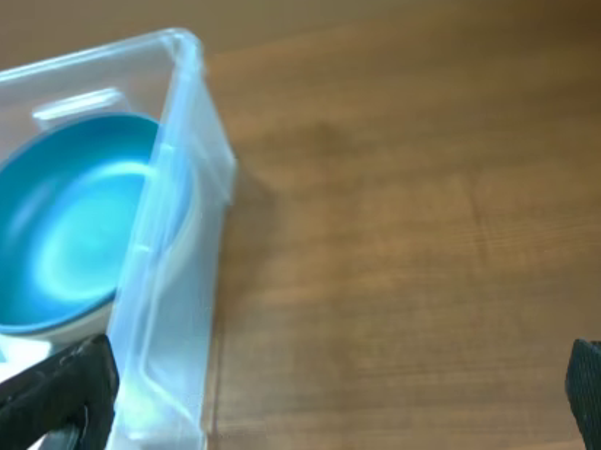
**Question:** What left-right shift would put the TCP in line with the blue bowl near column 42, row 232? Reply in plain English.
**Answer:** About 11.1 inches left.

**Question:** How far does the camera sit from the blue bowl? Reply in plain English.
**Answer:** Close to 16.7 inches.

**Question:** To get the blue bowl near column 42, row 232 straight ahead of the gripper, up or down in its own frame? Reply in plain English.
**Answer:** Go down.

